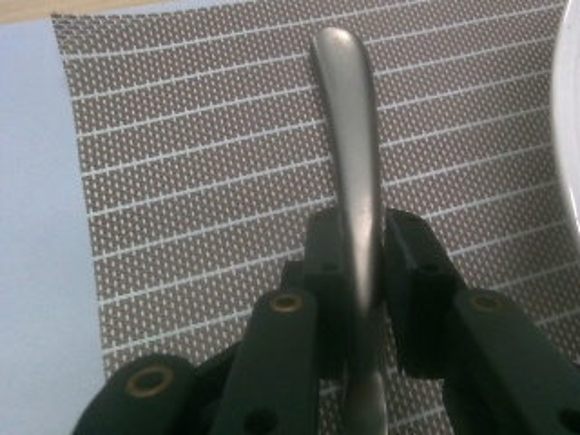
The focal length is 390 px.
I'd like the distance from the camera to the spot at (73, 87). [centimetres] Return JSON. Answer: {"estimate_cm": 12.4}
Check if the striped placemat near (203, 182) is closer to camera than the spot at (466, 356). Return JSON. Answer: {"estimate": false}
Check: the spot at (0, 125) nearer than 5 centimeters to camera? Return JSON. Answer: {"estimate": false}
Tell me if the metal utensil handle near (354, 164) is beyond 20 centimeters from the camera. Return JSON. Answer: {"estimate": false}
